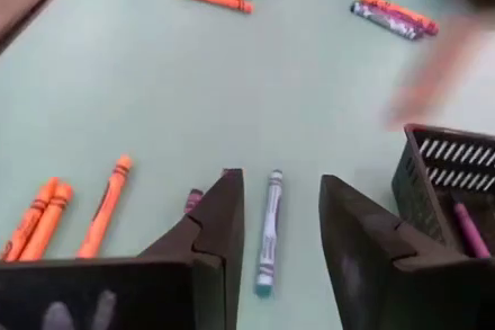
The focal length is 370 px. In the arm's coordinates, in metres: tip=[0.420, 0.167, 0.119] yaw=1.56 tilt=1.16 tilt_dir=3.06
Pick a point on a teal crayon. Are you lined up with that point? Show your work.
Teal crayon: at (269, 229)
Going straight down, the gripper lands at: (235, 319)
Error right in the picture ≈ 0.017 m
Error up in the picture ≈ 0.050 m
Picture right, in the arm's axes = (cos(yaw), sin(yaw)) = (cos(1.56), sin(1.56)) = (0.011, 1.000)
Picture up, in the arm's axes = (-sin(yaw), cos(yaw)) = (-1.000, 0.011)
Move = error right * picture right + error up * picture up = 0.017 * (0.011, 1.000) + 0.050 * (-1.000, 0.011) = (-0.050, 0.018) m
Target = tip + move = (0.420, 0.167) + (-0.050, 0.018) = (0.370, 0.185) m
Length of the move = sqrt((-0.050)^2 + 0.018^2) = 0.053 m
Lined up (within 0.02 m)? 0.053 >= 0.02, so no
